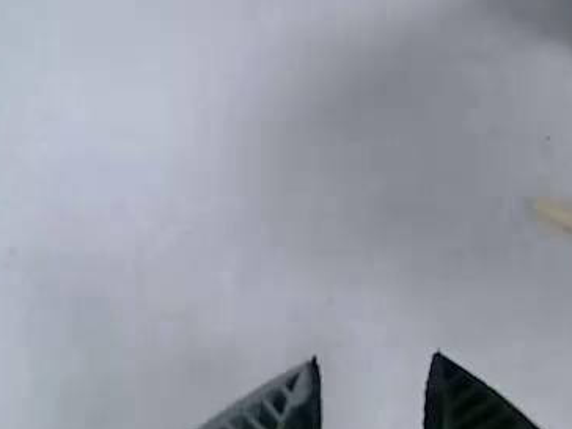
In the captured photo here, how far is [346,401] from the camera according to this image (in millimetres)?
181

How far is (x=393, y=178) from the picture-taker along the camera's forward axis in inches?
7.92

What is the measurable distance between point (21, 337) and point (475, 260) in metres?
0.137

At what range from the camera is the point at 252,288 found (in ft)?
0.666

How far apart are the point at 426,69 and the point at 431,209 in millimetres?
46

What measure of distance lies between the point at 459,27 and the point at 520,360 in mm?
102

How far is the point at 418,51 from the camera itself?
0.215 meters

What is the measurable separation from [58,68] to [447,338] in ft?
0.548

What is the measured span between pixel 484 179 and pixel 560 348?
5.0cm

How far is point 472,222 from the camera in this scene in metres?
0.188

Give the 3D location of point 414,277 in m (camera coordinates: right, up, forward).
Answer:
(0.034, -0.017, 0.188)

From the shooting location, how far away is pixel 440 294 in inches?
7.22

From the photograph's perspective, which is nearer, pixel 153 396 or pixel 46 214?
pixel 153 396

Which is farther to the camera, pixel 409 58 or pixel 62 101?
pixel 62 101

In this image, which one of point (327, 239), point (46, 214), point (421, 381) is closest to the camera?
point (421, 381)

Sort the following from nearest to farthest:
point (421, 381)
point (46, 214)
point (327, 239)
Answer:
point (421, 381) < point (327, 239) < point (46, 214)

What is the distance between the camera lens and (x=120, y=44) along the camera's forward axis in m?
0.256

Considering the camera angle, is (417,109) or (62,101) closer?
(417,109)

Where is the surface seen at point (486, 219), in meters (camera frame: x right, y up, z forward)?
(0.054, -0.001, 0.187)

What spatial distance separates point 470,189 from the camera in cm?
19.2

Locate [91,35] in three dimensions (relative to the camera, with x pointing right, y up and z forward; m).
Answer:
(-0.067, 0.062, 0.262)

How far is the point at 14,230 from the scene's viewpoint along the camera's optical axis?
0.784 feet

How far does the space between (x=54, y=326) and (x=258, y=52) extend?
10.6 cm
